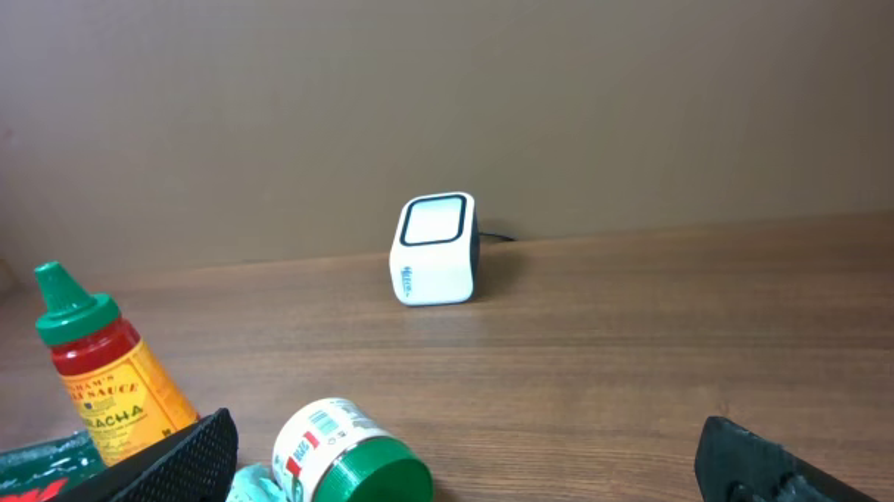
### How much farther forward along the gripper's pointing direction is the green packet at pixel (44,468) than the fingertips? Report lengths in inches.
7.4 in

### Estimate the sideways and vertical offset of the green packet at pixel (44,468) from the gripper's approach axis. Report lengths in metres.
0.322 m left, 0.221 m down

